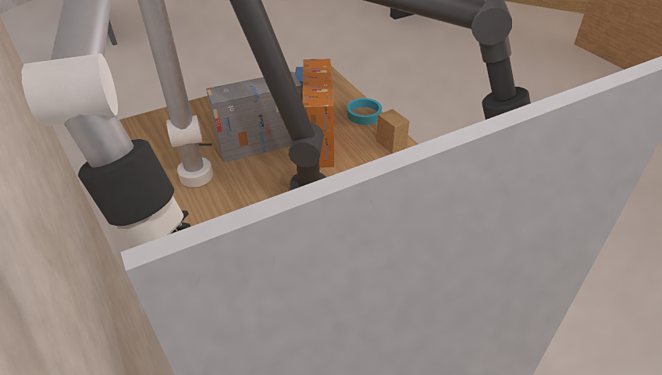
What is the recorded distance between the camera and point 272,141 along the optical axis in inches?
46.80

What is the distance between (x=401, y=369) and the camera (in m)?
0.72

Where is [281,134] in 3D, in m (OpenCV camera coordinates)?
(-0.120, -0.127, 1.186)

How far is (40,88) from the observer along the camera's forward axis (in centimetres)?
42.0

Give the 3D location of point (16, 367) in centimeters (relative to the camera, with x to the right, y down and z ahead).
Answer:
(-27.4, 15.7, 42.8)

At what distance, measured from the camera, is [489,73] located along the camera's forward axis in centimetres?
87.0

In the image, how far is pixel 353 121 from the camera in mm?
1288

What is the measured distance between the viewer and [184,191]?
110.0 cm

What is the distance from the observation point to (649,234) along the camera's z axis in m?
2.09

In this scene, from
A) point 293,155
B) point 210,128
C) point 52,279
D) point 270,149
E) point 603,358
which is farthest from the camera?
point 603,358

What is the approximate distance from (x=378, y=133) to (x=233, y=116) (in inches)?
13.88

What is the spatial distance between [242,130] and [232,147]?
0.168ft

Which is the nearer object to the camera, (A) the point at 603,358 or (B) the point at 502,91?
(B) the point at 502,91

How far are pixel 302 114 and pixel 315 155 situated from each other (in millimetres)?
86

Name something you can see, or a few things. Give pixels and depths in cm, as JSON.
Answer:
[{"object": "box", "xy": [392, 130], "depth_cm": 115.1}]

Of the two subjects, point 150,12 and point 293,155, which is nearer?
point 150,12

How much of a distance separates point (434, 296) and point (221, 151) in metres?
0.71

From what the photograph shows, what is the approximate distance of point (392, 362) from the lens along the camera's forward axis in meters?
0.69
